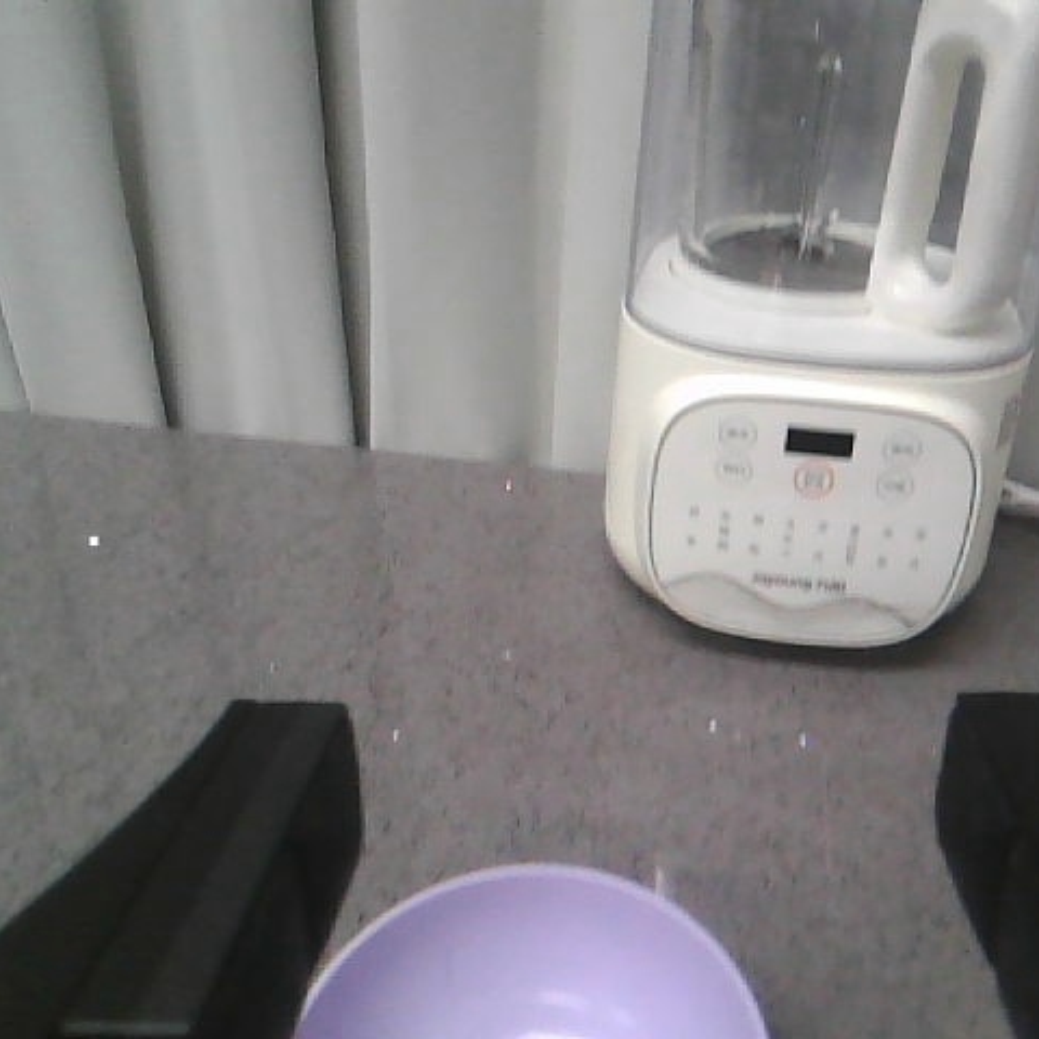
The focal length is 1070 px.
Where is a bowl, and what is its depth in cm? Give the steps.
Location: (511, 951)
Endpoints: (343, 951), (724, 951)
Apparent size = 724 - 343 = 381 px
Physical size: about 11.4 cm
Distance from the camera = focal length * physical size / apparent size = 1070 * 11.4 / 381 = 32.0 cm
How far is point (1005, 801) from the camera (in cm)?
9.4
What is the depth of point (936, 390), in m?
0.472
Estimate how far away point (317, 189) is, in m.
0.653
